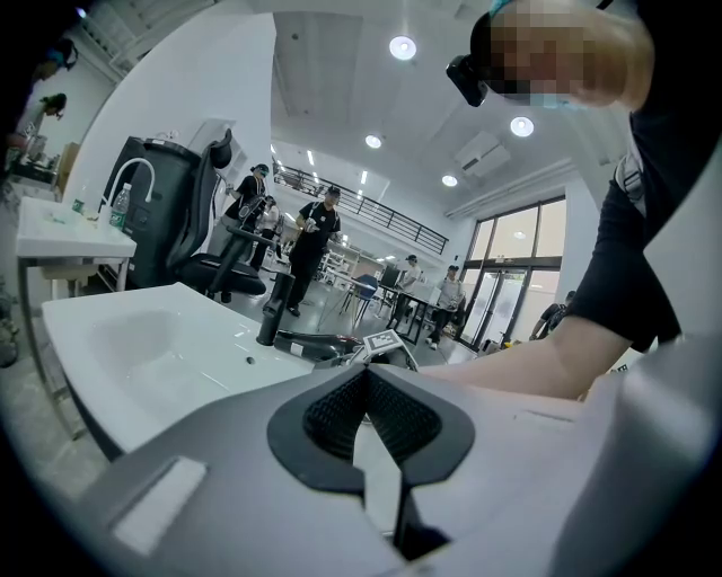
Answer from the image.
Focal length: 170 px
depth at the surface at (355,212):
5.8 meters.
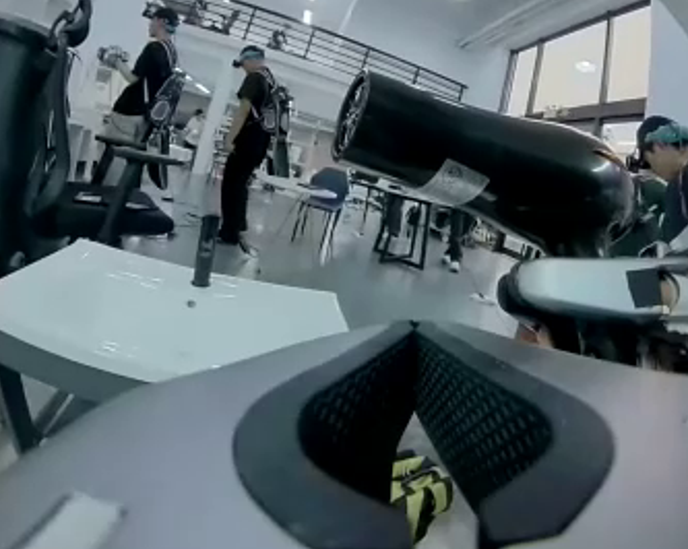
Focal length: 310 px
depth at the surface at (335,269):
2.8 meters.
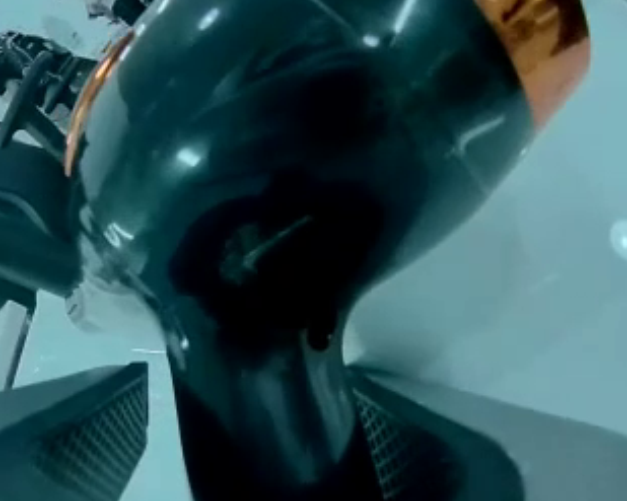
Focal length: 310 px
depth at the surface at (70,25):
2.1 meters.
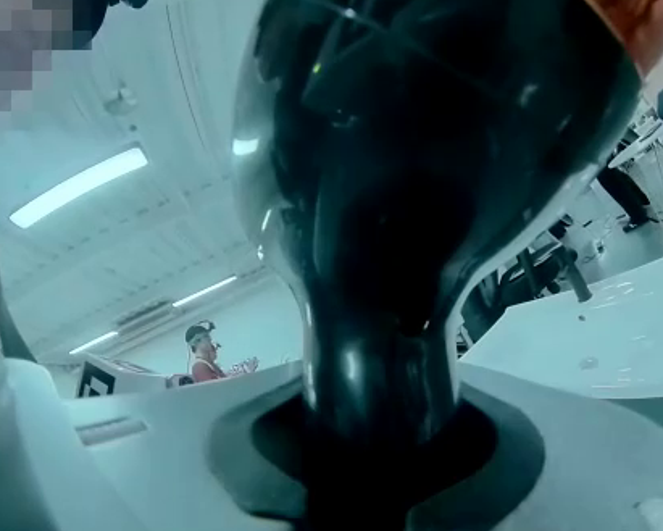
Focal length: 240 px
depth at the surface at (237,260):
4.1 meters.
